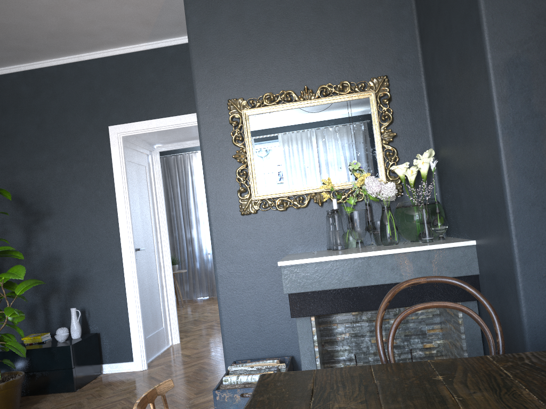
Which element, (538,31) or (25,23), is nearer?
(538,31)

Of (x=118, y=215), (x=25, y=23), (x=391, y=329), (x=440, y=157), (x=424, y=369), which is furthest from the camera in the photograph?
(x=118, y=215)

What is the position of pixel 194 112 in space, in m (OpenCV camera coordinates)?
(-0.72, -0.92, 4.35)

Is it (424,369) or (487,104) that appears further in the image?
(487,104)

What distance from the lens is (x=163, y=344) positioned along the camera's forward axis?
503cm

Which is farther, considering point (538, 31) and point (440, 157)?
point (440, 157)

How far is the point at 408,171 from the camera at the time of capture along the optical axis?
2.80 meters

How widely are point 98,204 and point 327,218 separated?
97.3 inches

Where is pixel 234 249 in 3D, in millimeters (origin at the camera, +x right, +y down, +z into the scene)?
(-255, 247, 3117)

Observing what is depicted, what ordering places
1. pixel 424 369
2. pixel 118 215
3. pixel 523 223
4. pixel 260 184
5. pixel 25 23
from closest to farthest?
1. pixel 424 369
2. pixel 523 223
3. pixel 260 184
4. pixel 25 23
5. pixel 118 215

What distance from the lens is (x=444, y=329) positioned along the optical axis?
279 cm

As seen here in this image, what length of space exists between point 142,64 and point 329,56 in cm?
212

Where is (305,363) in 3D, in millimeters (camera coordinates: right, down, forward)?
(170, 799, 2492)

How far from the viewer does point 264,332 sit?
121 inches

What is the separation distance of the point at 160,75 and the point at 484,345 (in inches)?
138

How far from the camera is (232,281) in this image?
311 cm

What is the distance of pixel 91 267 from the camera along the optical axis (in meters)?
4.44

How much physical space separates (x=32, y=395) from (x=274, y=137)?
2980mm

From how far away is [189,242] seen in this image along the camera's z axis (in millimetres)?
9043

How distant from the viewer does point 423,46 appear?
116 inches

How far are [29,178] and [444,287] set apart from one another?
154 inches

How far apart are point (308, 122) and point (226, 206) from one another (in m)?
0.77

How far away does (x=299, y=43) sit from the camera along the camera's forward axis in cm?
309
